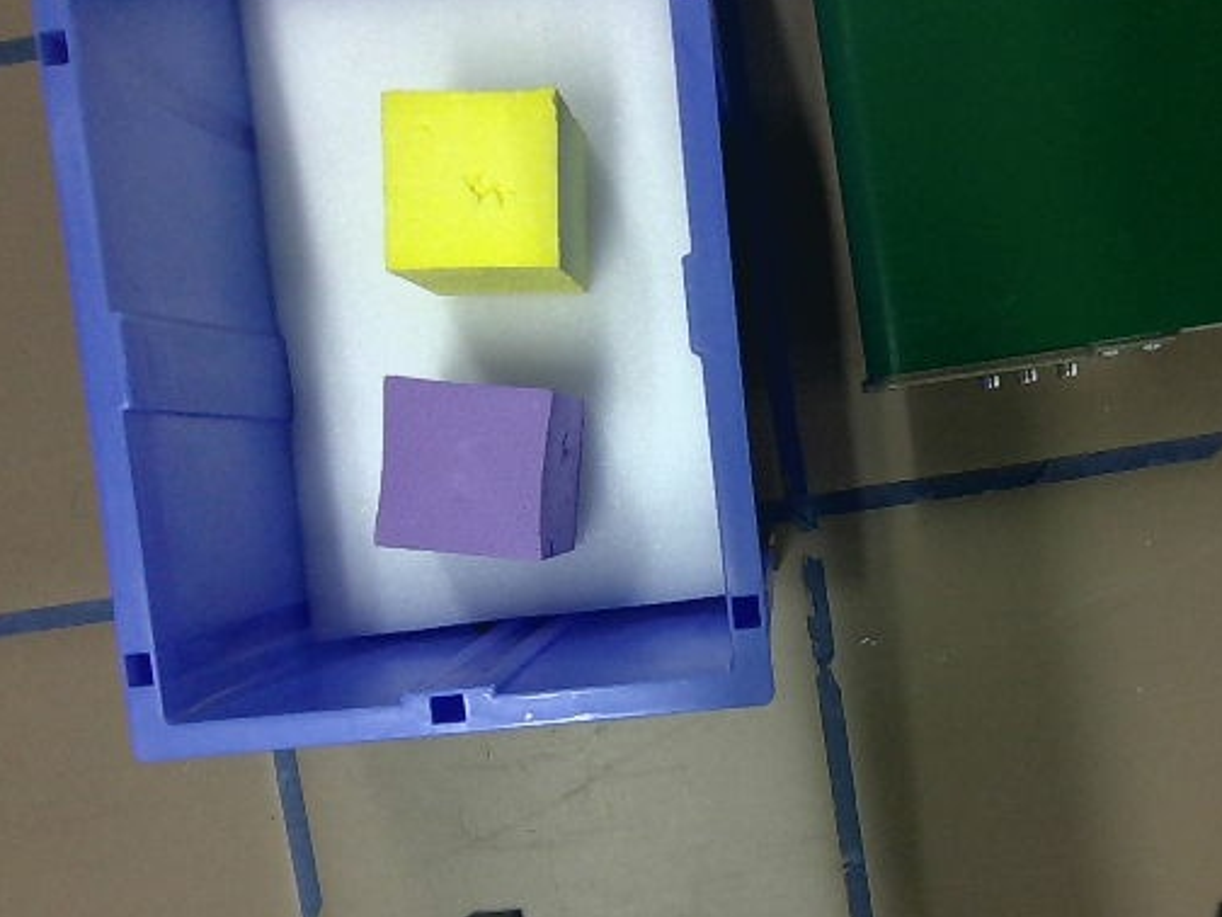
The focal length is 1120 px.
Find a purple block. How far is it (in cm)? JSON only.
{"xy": [476, 464], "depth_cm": 39.3}
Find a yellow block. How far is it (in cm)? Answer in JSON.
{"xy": [481, 188], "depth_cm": 38.3}
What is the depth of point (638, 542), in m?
0.45
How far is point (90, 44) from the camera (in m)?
0.35
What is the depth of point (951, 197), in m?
0.40
